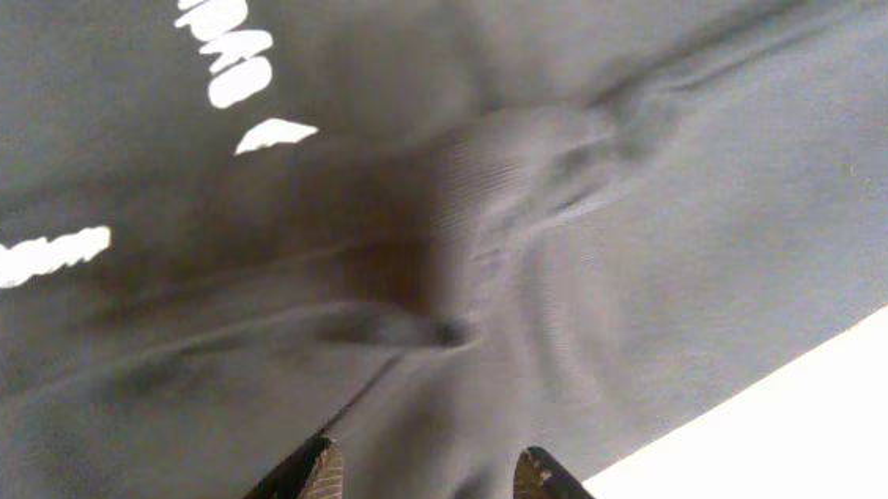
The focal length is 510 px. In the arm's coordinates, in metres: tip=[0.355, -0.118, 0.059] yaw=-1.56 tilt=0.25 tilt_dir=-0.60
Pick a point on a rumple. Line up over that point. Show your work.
Rumple: at (462, 299)
Where the gripper would land: (399, 339)
Gap right in the image ≈ 0.019 m
Gap up in the image ≈ 0.012 m
Image right, in the arm's axes = (cos(yaw), sin(yaw)) = (cos(-1.56), sin(-1.56)) = (0.011, -1.000)
Image up, in the arm's axes = (-sin(yaw), cos(yaw)) = (1.000, 0.011)
Move = gap right × image right + gap up × image up = 0.019 × (0.011, -1.000) + 0.012 × (1.000, 0.011) = (0.012, -0.019) m
Goal = tip + move = (0.355, -0.118) + (0.012, -0.019) = (0.367, -0.137) m
Length of the move = √(0.012² + (-0.019)²) = 0.022 m
Lined up already (within 0.02 m)? 0.022 ≥ 0.02, so no
